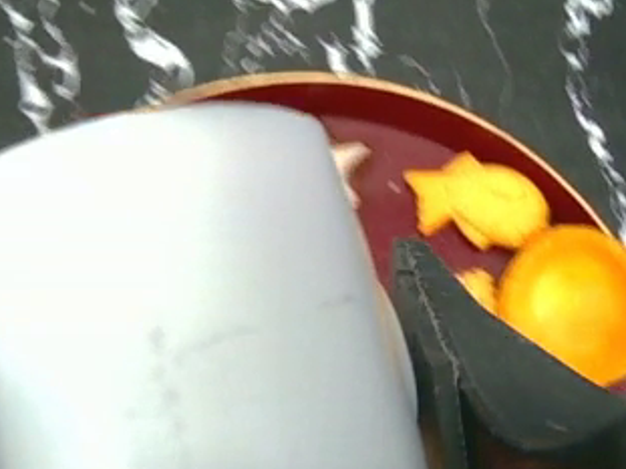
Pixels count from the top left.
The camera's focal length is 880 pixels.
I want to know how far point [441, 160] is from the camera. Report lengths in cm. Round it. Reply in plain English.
Point [441, 160] is at a depth of 40 centimetres.

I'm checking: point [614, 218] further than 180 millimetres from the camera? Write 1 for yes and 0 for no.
1

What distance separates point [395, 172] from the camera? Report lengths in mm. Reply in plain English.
The camera sees point [395, 172] at a depth of 396 millimetres.

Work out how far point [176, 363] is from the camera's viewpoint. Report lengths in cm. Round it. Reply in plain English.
In this image, the depth of point [176, 363] is roughly 8 centimetres.

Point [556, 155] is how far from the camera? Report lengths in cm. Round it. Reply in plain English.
Seen from the camera, point [556, 155] lies at a depth of 40 centimetres.

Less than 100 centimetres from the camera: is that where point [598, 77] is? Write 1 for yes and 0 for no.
1

